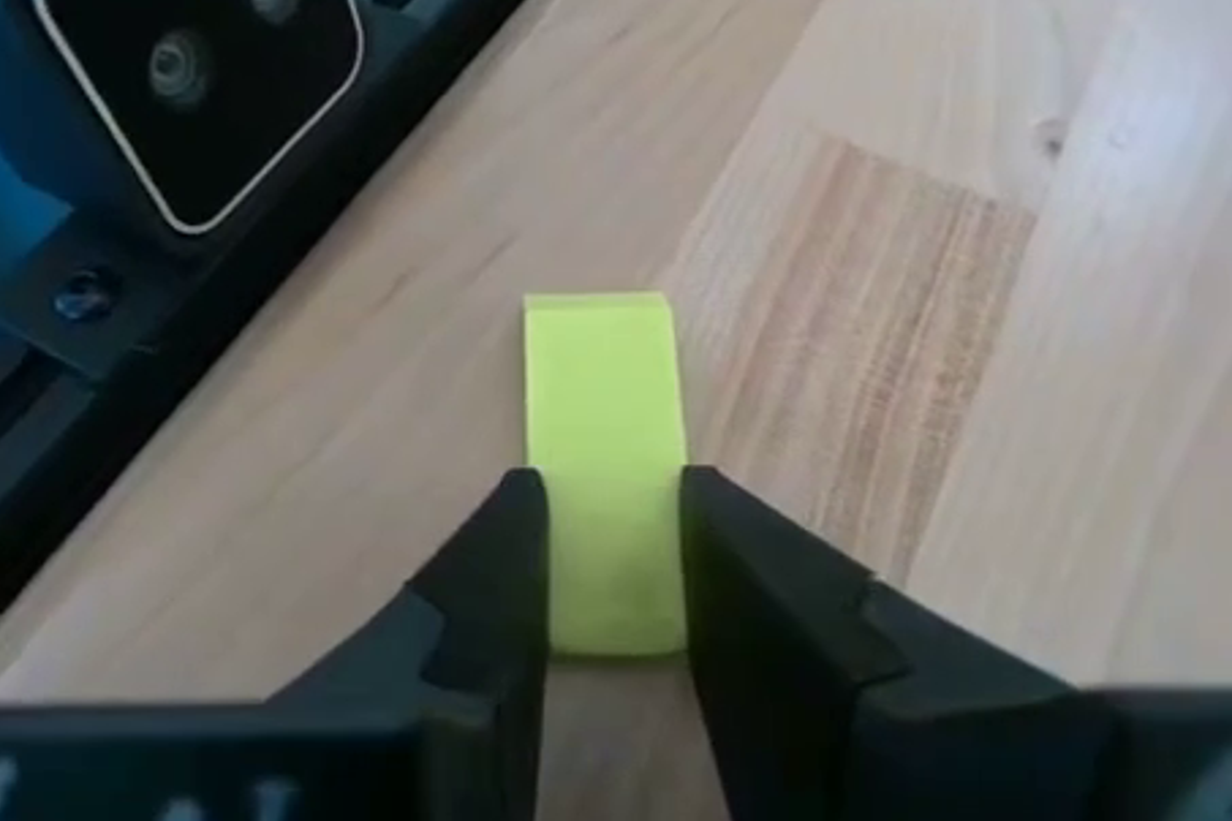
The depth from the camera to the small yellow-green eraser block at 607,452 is 0.11 meters.
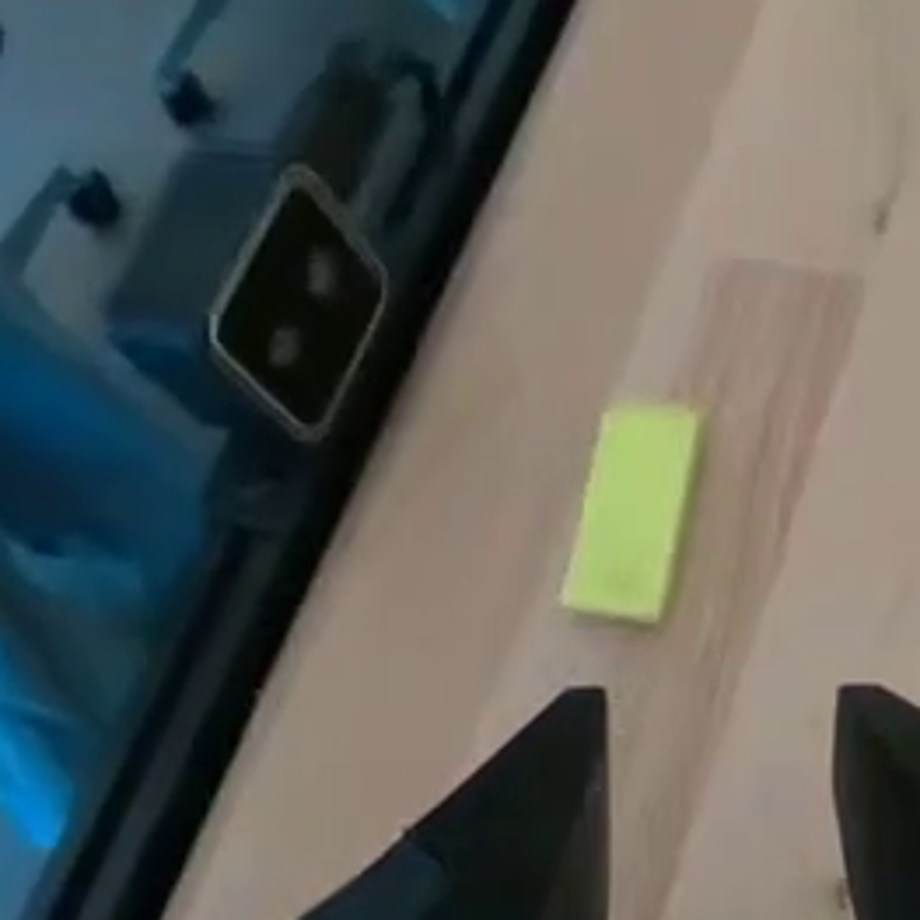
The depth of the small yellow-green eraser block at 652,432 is 0.24 meters.
